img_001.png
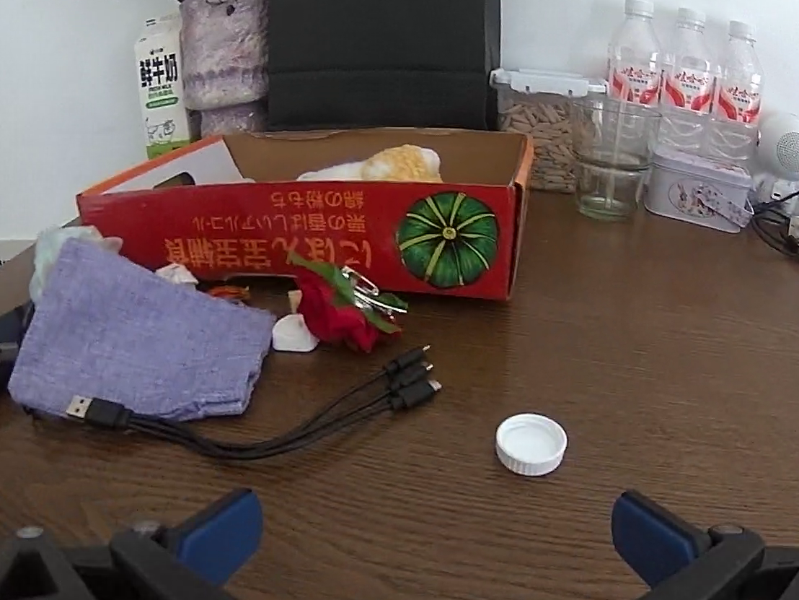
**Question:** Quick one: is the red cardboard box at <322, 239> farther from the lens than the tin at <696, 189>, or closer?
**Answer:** Closer.

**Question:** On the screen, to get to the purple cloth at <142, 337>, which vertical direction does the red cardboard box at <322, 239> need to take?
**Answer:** Down.

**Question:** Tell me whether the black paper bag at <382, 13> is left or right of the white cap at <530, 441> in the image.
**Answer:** Left.

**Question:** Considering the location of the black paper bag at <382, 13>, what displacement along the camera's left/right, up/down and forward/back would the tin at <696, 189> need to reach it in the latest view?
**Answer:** 31.6 cm to the left; 19.1 cm up; 0.2 cm back.

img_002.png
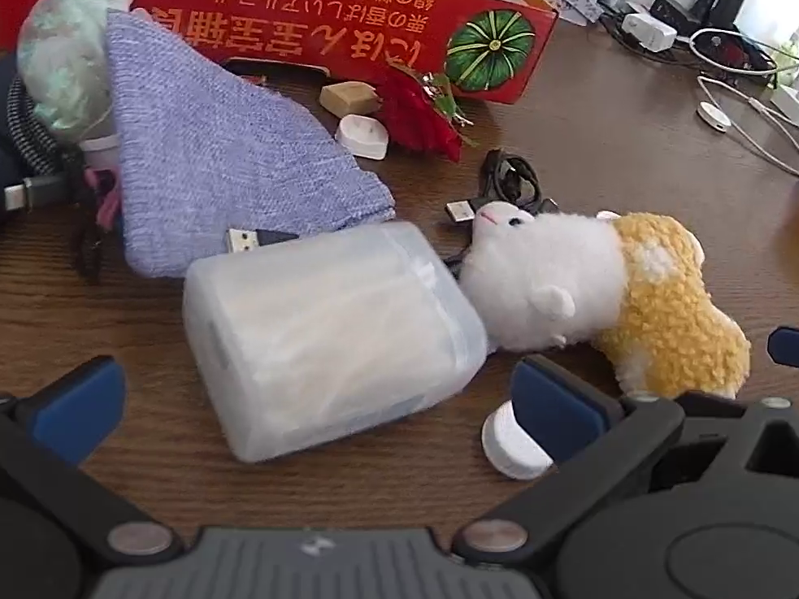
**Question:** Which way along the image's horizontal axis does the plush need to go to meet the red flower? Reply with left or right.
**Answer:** Left.

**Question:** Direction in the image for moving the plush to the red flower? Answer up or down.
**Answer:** Up.

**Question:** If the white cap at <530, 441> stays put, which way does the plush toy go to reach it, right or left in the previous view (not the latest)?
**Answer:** Right.

